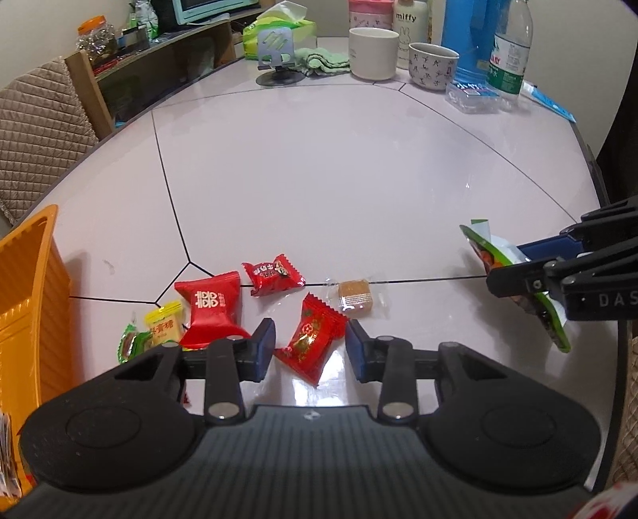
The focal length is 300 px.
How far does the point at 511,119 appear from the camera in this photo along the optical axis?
1.221 feet

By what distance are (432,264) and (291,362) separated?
5.11 inches

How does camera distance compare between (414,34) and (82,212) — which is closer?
(82,212)

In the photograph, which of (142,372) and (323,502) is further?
(142,372)

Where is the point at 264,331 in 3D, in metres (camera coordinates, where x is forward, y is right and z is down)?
(0.127, -0.021, 0.035)

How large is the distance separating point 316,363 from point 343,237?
0.107 m

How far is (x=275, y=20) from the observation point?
473 millimetres

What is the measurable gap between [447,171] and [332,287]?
0.616ft

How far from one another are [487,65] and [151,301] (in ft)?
2.038

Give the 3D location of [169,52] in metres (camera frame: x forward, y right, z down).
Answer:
(1.043, -0.664, -0.933)

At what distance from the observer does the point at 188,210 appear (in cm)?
26.7

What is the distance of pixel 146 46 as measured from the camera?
69.4cm

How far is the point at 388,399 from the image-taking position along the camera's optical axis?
6.5 cm

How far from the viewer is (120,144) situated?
372 mm

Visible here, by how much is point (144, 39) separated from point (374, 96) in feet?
2.870

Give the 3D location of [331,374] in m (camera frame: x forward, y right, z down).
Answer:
(0.173, 0.012, 0.075)

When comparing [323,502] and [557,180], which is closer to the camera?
[323,502]

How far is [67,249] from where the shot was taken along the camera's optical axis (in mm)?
248

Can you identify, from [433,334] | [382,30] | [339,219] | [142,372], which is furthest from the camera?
[382,30]

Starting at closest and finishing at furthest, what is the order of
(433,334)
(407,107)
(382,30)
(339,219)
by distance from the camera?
(433,334), (339,219), (407,107), (382,30)

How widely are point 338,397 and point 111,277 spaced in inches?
8.51

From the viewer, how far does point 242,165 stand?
305mm

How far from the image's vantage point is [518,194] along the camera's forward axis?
263 mm
